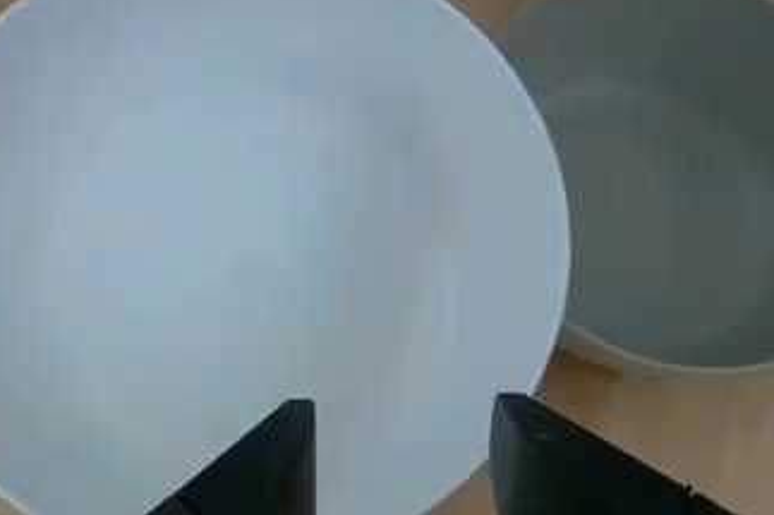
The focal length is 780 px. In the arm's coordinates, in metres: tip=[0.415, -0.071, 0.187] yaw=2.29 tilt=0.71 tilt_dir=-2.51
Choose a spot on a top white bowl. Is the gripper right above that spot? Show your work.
Top white bowl: pixel (221, 226)
Going straight down, the gripper lands at: (338, 507)
Offset right in the picture ≈ -0.035 m
Offset up in the picture ≈ 0.091 m
Picture right, in the arm's axes = (cos(yaw), sin(yaw)) = (cos(2.29), sin(2.29)) = (-0.659, 0.752)
Picture up, in the arm's axes = (-sin(yaw), cos(yaw)) = (-0.752, -0.659)
Move = offset right * picture right + offset up * picture up = -0.035 * (-0.659, 0.752) + 0.091 * (-0.752, -0.659) = (-0.045, -0.086) m
Target = tip + move = (0.415, -0.071) + (-0.045, -0.086) = (0.370, -0.157) m
Length of the move = sqrt((-0.045)^2 + (-0.086)^2) = 0.097 m
Lined up (within 0.02 m)? 0.097 >= 0.02, so no
